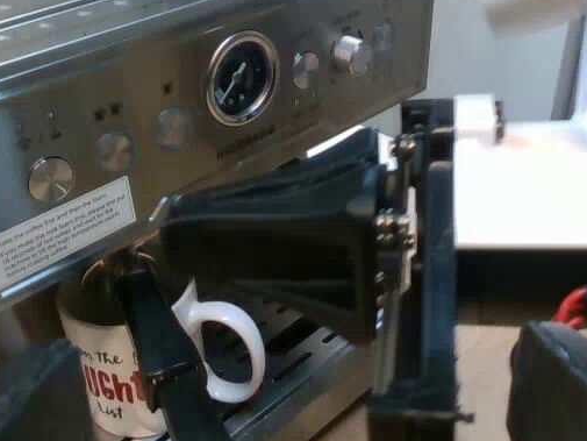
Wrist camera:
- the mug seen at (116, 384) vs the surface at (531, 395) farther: the mug seen at (116, 384)
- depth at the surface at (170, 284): 16.4 inches
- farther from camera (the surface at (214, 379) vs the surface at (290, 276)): the surface at (214, 379)
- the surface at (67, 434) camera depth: 4.2 inches
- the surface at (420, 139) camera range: 8.2 inches
